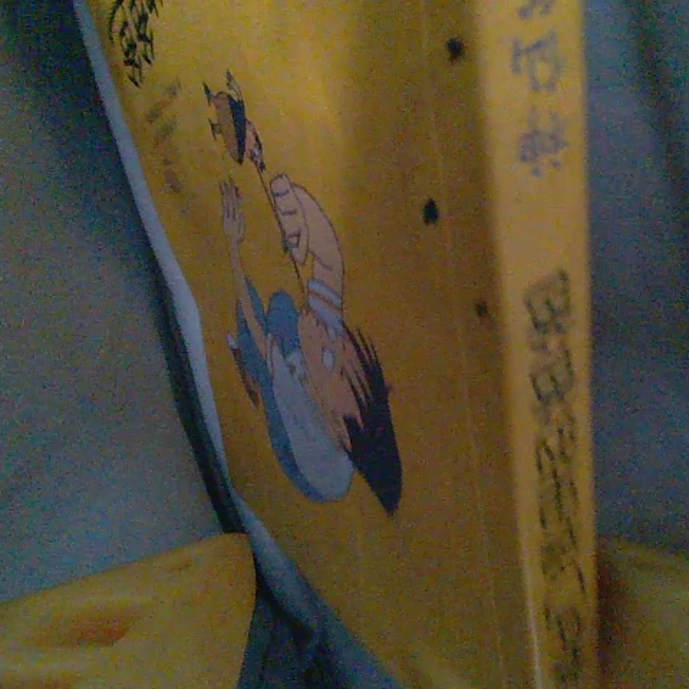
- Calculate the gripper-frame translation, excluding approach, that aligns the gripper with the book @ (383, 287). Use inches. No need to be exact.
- left 0 in, up 2 in
